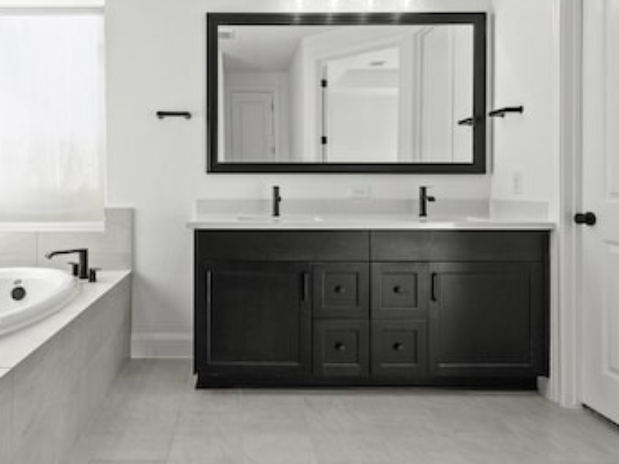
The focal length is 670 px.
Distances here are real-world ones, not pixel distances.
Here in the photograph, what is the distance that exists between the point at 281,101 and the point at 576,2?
149 cm

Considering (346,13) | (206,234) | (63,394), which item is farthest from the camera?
(346,13)

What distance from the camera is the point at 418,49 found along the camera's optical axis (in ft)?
12.2

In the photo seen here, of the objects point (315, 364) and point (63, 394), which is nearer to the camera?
point (63, 394)

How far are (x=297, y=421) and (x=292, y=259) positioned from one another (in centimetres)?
72

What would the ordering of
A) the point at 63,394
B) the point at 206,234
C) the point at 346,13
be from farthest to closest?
the point at 346,13 → the point at 206,234 → the point at 63,394

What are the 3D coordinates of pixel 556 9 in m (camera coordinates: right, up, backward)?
(1.05, 0.95, -2.95)

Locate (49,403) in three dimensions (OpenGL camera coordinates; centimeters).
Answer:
(-78, -52, -198)

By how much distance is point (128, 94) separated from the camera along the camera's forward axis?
11.6ft

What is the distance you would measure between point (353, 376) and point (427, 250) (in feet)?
2.19

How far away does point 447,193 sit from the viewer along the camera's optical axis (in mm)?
3756

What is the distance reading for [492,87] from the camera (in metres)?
3.72

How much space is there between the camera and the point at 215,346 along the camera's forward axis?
3060mm

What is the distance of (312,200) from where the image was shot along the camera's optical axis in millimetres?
3697

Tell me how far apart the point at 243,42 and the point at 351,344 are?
1.70 m

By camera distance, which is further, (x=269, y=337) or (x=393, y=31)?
(x=393, y=31)

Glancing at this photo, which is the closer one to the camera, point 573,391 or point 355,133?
point 573,391

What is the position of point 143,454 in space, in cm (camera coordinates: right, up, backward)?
(-58, -77, -234)

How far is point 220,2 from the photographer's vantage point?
355 cm

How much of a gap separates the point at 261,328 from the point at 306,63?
1.49 m

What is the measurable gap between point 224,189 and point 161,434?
149cm

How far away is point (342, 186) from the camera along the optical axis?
146 inches

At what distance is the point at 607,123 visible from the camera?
2.76 meters
